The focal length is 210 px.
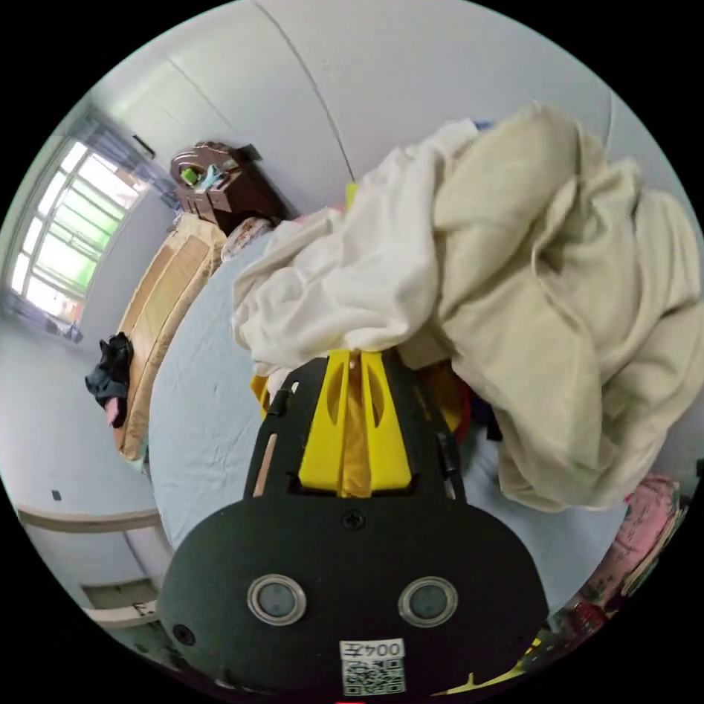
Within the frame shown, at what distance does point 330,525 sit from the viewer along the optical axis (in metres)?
0.043

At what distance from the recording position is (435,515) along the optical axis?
0.045 m

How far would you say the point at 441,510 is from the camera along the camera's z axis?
4.6cm

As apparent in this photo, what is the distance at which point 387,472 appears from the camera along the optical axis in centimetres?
6.4

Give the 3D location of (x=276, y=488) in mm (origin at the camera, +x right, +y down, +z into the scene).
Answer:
(-24, 44, 57)

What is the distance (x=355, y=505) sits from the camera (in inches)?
1.90

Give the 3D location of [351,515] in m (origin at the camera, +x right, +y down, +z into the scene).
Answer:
(0.000, 0.044, 0.047)

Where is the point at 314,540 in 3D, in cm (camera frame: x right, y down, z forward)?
(-1.0, 4.7, 4.0)

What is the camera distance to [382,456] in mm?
69

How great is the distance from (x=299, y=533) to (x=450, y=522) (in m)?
0.041

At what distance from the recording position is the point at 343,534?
41 mm

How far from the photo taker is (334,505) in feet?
0.157

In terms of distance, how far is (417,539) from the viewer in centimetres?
3.9
